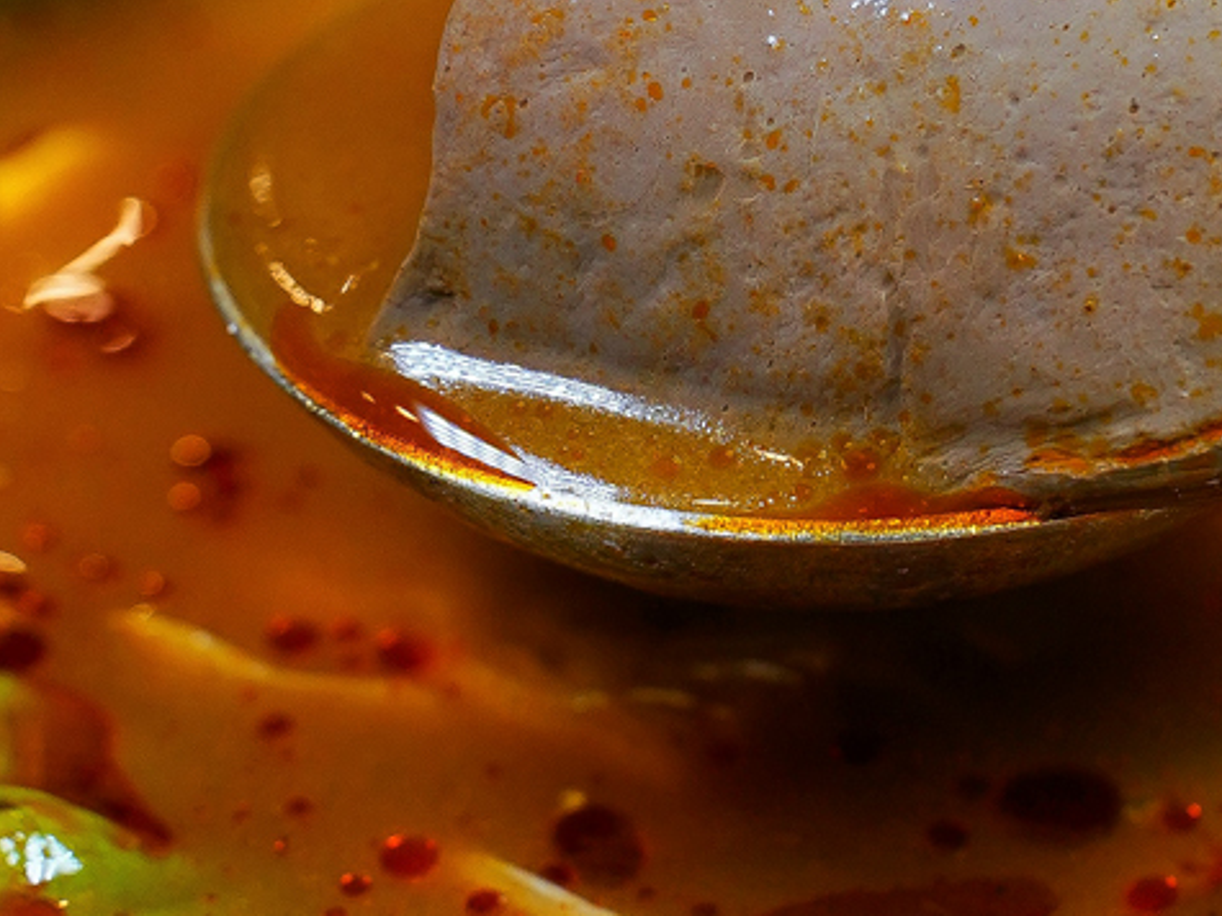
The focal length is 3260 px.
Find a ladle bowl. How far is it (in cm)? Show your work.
Pixel: (356, 238)
Edges: (217, 153), (1012, 585)
Span in pixels = √((1012 − 217)² + (585 − 153)²) = 905 px
Actual span ≈ 5.8 cm
Depth = focal length × actual span / span in pixels = 3260 × 5.8 / 905 = 20.9 cm
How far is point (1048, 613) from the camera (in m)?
0.23
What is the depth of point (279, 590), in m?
0.23
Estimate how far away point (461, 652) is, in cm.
22.9
